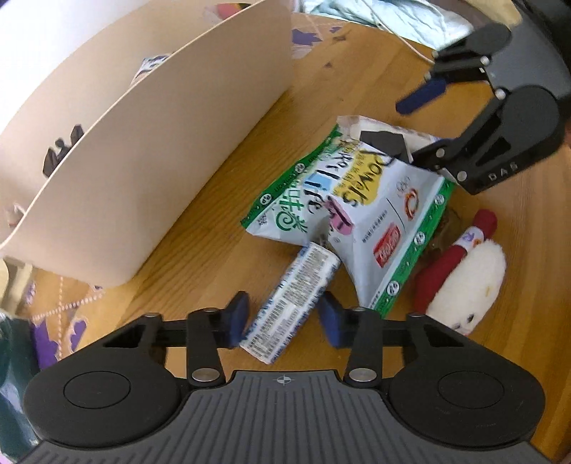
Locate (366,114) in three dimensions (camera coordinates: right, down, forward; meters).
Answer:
(0.077, -0.111, 0.222)

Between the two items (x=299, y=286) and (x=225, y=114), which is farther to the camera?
(x=225, y=114)

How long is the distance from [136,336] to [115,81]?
269 millimetres

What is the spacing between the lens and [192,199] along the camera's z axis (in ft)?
0.615

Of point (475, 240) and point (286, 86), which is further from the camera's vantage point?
point (286, 86)

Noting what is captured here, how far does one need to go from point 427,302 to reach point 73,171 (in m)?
0.199

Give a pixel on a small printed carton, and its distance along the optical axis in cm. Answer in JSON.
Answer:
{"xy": [291, 305], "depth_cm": 11.9}

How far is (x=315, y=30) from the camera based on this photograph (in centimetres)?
30.3

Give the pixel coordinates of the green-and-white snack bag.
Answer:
[357, 218]

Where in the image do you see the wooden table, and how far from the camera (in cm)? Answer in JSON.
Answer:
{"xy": [200, 250], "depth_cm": 18.2}

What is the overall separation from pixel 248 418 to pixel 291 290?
7.7 cm

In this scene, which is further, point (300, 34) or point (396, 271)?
point (300, 34)

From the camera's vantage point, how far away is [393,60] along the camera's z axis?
0.864 ft

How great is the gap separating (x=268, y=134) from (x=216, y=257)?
0.116 m

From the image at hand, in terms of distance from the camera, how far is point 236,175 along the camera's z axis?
0.206 m

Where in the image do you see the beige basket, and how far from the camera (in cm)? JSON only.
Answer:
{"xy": [160, 150], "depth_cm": 13.0}

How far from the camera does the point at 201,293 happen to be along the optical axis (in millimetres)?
170

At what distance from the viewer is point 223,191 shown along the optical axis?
20.0 centimetres

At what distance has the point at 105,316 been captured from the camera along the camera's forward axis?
16.7cm

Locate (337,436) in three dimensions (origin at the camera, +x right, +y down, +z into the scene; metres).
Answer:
(0.011, 0.041, 0.041)

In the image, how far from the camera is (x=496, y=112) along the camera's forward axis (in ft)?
0.359
